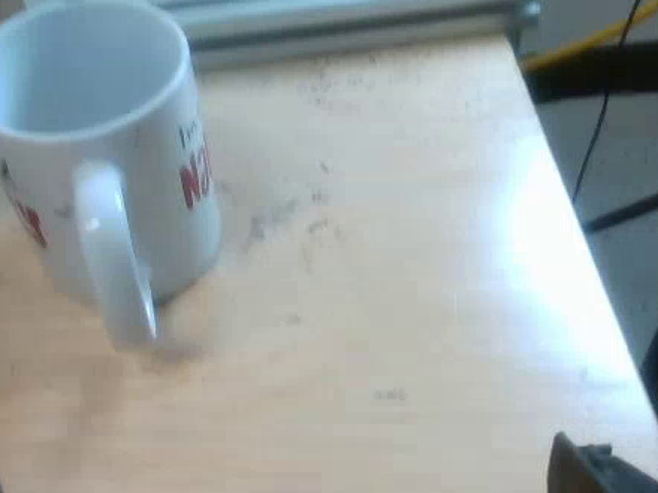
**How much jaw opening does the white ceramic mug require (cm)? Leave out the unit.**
7.6

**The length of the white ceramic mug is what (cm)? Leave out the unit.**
12.2

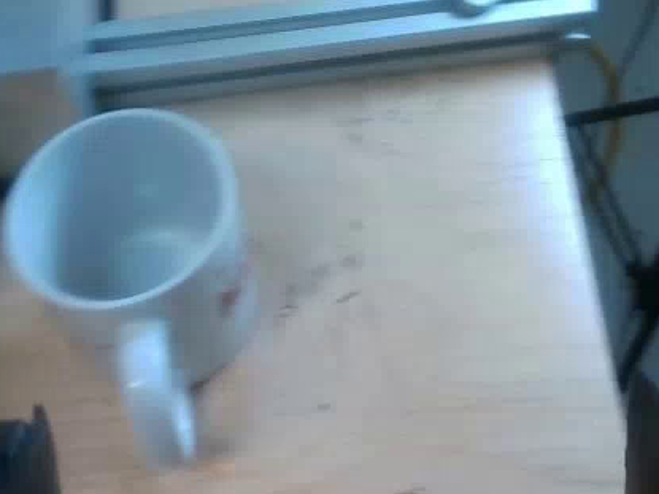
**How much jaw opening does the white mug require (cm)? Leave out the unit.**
7.2

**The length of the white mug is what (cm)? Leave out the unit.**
11.9

